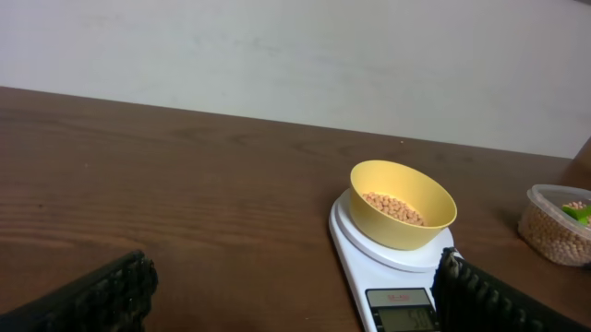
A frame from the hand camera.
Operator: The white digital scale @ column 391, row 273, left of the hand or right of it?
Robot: right
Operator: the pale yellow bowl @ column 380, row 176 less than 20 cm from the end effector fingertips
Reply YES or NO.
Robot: NO
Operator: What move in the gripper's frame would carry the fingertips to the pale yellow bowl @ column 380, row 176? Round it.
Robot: right: 10 cm, down: 11 cm, forward: 26 cm
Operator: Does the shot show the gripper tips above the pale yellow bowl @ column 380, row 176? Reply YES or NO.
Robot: NO
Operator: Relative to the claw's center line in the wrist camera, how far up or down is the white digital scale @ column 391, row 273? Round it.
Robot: down: 16 cm
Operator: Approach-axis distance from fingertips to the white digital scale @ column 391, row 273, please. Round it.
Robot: 15 cm
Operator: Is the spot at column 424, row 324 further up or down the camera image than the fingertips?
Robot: down
